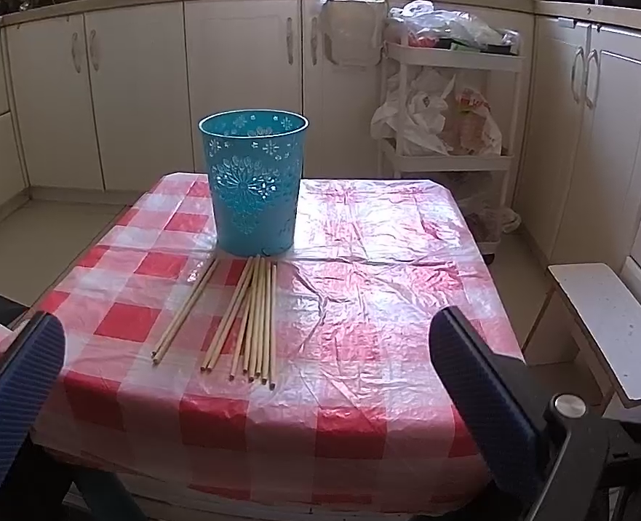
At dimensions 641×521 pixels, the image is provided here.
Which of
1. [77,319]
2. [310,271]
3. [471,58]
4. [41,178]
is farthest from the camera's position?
[41,178]

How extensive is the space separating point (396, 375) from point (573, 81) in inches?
39.76

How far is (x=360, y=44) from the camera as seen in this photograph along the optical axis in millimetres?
1108

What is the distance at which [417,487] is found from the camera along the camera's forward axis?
357 mm

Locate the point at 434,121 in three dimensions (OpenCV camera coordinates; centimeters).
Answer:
(31.3, -35.9, 113.6)

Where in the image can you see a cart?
(450,163)

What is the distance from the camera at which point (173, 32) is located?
4.121 ft

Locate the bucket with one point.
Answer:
(253, 193)

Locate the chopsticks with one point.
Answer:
(247,319)

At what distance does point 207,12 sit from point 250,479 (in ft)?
4.347

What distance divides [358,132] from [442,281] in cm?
94.9

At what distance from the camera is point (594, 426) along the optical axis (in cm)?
7.8

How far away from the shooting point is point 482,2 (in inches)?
43.36

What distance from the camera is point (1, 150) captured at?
1.329 m

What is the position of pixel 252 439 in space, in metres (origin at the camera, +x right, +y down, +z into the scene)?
(-0.050, 0.147, 0.341)

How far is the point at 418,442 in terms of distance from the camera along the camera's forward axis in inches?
13.28

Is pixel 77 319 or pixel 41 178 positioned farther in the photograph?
pixel 41 178

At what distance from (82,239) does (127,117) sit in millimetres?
473

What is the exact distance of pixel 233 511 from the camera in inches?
26.32

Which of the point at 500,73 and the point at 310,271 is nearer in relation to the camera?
the point at 310,271
